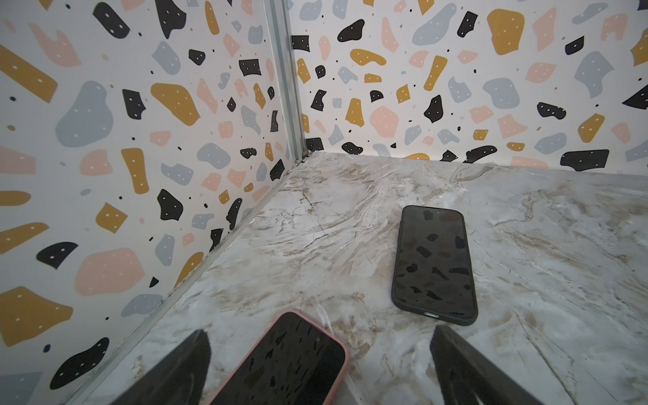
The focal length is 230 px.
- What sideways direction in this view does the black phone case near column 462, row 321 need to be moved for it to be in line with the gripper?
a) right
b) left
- b
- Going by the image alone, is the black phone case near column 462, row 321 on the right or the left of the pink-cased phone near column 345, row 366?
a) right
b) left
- a
